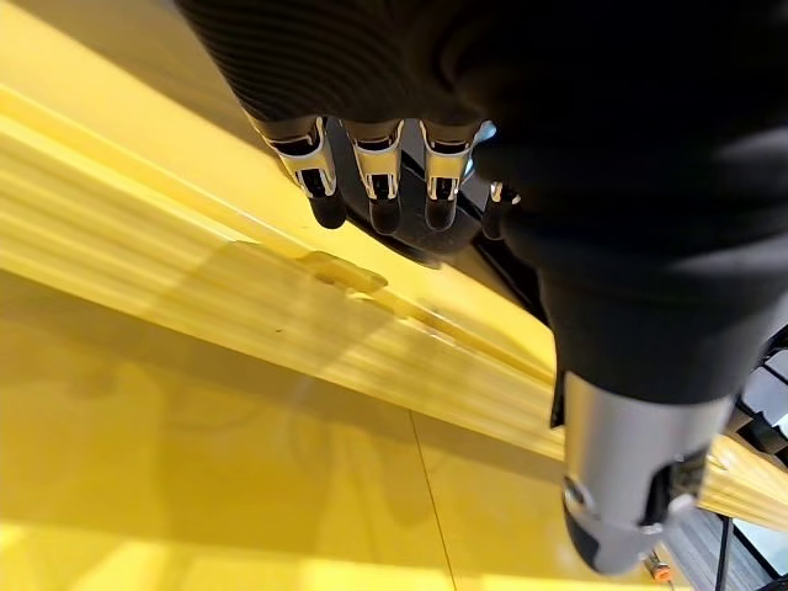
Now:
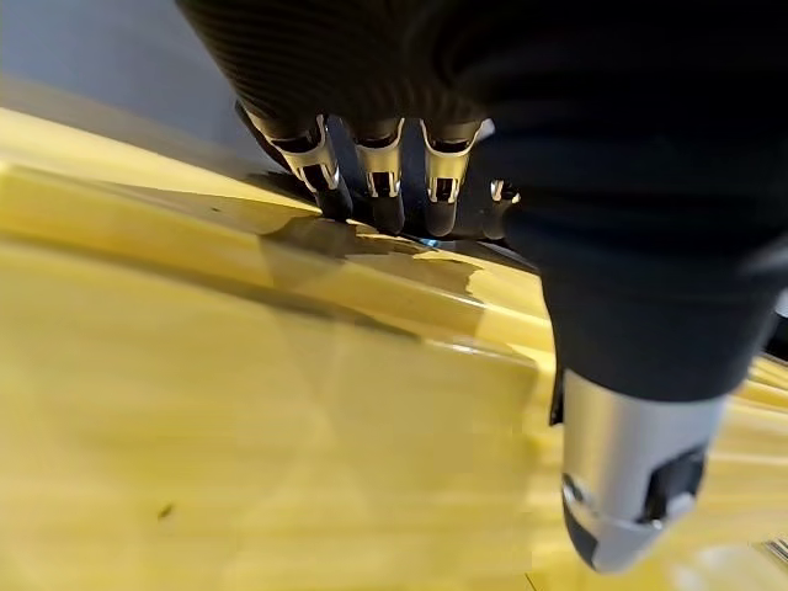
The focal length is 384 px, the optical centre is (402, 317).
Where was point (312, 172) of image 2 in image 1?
on the gripper
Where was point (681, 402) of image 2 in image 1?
on the gripper
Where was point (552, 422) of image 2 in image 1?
on the gripper
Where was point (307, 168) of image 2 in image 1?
on the gripper
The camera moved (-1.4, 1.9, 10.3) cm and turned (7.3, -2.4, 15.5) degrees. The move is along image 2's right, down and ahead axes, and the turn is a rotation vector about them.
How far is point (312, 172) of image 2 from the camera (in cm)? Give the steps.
Same point in image 1: it moves with the camera, so can't triangulate
Depth ≈ 14.1 cm
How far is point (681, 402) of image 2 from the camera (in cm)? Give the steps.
Same point in image 1: it moves with the camera, so can't triangulate
Depth ≈ 6.2 cm
